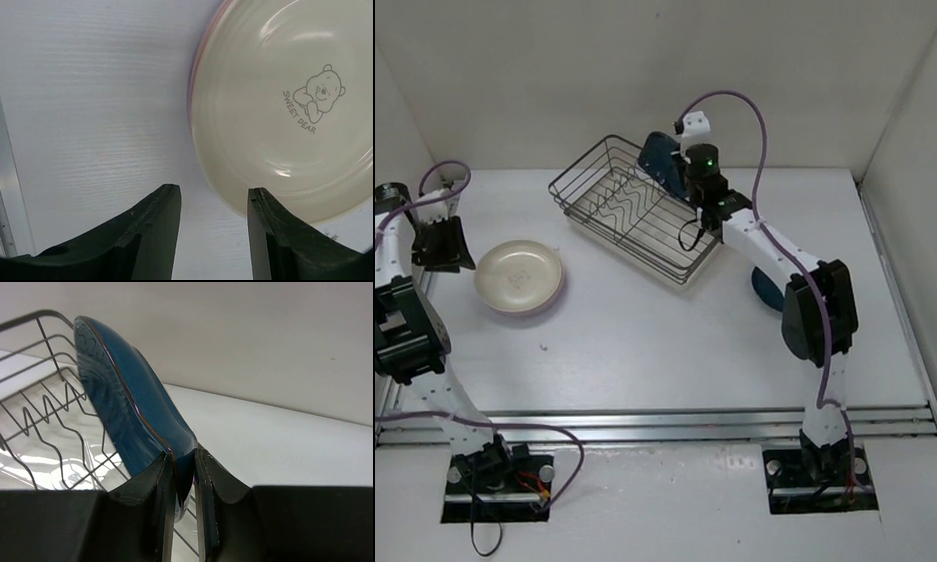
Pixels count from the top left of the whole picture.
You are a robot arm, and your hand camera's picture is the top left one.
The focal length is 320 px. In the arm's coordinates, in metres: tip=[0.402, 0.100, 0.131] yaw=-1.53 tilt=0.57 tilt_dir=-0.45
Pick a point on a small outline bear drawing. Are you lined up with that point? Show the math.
Small outline bear drawing: at (325, 89)
Where the gripper would land: (178, 128)
Gap right in the picture ≈ 0.108 m
Gap up in the picture ≈ 0.029 m
Picture right, in the arm's axes = (cos(yaw), sin(yaw)) = (cos(-1.53), sin(-1.53)) = (0.041, -0.999)
Picture up, in the arm's axes = (-sin(yaw), cos(yaw)) = (0.999, 0.041)
Move = gap right × picture right + gap up × picture up = 0.108 × (0.041, -0.999) + 0.029 × (0.999, 0.041) = (0.033, -0.107) m
Goal = tip + move = (0.402, 0.100) + (0.033, -0.107) = (0.435, -0.007) m
Distance to move = √(0.033² + (-0.107)²) = 0.112 m
Lined up (within 0.02 m)? 0.112 ≥ 0.02, so no
